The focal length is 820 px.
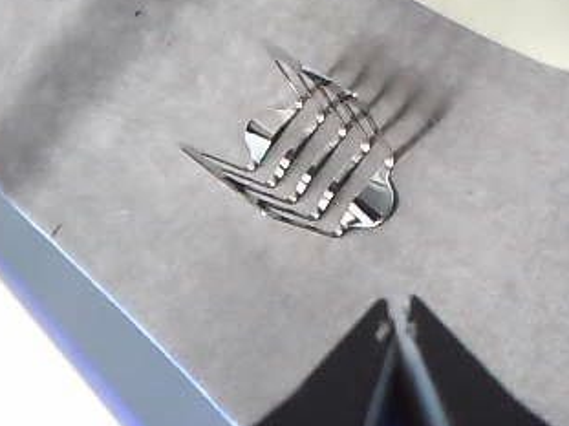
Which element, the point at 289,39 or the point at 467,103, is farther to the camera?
the point at 289,39

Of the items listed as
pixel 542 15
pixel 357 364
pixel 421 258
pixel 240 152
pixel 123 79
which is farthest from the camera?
pixel 123 79

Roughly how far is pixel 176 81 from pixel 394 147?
0.168 m

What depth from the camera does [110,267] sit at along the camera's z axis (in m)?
0.524

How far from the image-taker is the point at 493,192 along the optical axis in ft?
1.358

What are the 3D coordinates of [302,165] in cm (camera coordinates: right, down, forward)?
(1.0, -2.7, 47.8)

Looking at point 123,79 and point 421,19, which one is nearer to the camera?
point 421,19

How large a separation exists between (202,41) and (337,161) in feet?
0.468

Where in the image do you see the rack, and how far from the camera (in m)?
[311,159], 0.475 m

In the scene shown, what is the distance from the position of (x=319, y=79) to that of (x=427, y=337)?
0.389 meters

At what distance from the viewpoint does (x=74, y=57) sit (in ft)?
1.965

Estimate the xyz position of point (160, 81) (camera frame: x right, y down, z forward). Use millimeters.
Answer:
(-81, -87, 553)

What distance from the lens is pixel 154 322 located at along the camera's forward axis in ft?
1.626

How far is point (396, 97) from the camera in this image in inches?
18.13

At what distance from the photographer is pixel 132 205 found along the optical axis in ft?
1.742

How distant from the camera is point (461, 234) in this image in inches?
16.38

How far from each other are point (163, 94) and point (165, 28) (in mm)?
51

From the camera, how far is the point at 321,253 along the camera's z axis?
1.491 ft
